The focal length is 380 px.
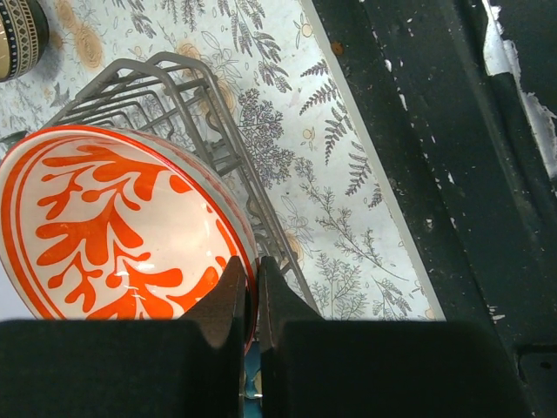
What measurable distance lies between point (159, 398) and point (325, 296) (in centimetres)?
33.7

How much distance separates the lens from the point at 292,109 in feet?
0.95

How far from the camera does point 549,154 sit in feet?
0.70

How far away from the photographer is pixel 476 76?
218 mm

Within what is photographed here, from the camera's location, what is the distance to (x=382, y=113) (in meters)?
0.26

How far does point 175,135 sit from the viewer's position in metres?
0.37

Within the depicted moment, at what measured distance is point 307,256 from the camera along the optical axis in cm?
34.5

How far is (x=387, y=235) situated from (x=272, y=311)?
22.3cm

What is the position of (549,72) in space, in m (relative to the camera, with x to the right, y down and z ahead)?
(0.140, -0.071, 0.199)

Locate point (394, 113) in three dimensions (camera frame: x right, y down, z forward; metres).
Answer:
(0.078, -0.064, 0.255)

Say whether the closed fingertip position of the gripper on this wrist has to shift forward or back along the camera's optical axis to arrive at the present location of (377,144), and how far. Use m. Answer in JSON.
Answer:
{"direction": "forward", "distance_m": 0.121}

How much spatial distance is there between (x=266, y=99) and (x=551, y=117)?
7.29 inches

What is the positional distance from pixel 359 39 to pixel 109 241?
0.20m

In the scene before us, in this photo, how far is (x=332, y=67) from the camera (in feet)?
0.86

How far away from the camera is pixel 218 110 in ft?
1.08

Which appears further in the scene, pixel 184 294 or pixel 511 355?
pixel 511 355

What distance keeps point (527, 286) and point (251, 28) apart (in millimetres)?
265

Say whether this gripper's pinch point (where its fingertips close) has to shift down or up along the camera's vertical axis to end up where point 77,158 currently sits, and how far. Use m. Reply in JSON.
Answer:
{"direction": "up", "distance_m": 0.041}

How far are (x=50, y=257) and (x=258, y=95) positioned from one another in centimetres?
19.7

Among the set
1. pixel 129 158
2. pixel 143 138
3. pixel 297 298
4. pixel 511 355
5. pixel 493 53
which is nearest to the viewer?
pixel 297 298

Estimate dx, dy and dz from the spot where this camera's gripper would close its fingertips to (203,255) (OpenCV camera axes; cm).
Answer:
(-2.7, 0.2, 2.8)

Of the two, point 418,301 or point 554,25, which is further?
point 418,301

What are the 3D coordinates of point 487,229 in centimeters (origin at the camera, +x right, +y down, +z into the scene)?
(13.8, 1.4, 25.1)

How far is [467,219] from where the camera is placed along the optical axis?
0.26 meters

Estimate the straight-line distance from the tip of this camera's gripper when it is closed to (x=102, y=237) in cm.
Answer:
8.4

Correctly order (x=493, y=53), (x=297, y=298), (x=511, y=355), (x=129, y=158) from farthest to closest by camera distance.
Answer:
(x=511, y=355) → (x=493, y=53) → (x=129, y=158) → (x=297, y=298)

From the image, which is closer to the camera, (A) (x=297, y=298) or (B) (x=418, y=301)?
(A) (x=297, y=298)
